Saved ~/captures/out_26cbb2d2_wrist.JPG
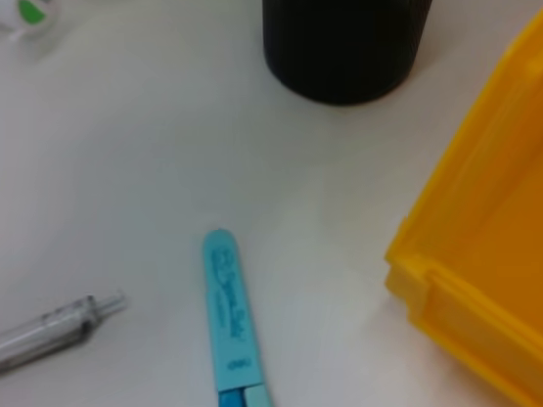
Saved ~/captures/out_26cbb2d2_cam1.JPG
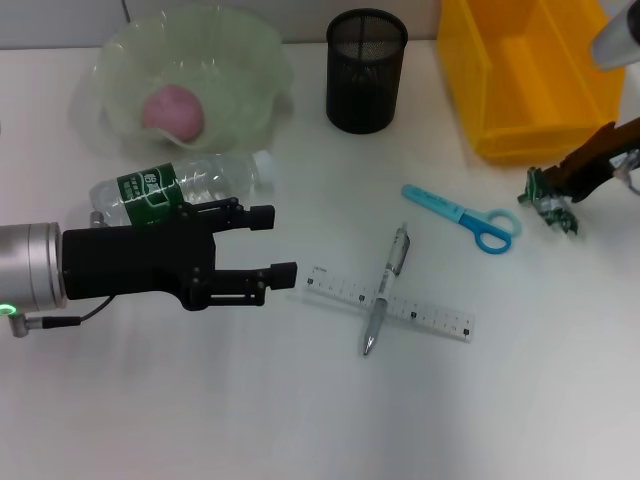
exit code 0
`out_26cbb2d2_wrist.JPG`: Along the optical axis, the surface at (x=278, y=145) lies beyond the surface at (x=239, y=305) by 46 mm.
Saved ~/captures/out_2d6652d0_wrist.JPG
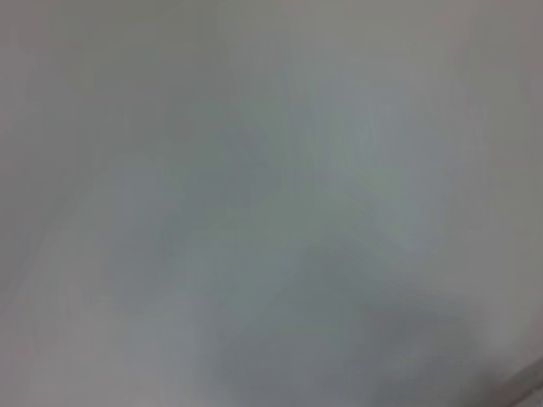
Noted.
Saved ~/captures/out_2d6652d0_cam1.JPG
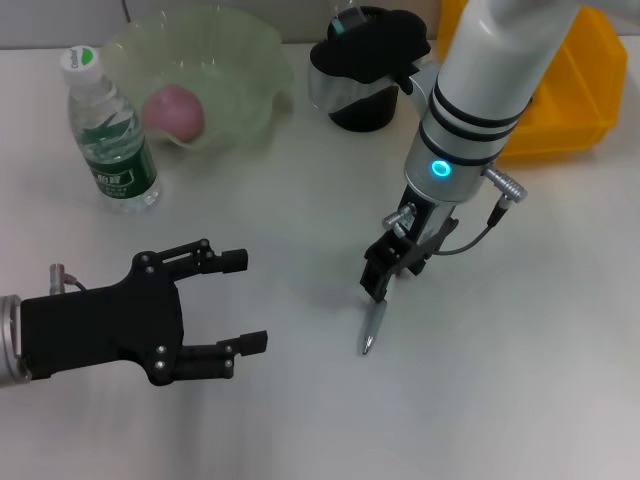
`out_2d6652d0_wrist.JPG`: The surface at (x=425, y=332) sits 195 mm from the camera.
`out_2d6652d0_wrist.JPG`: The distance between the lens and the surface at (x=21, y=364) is 214 mm.
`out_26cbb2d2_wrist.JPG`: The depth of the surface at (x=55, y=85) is 302 mm.
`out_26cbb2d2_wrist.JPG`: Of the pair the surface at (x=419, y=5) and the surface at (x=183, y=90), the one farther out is the surface at (x=183, y=90).
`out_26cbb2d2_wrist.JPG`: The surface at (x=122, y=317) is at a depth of 241 mm.
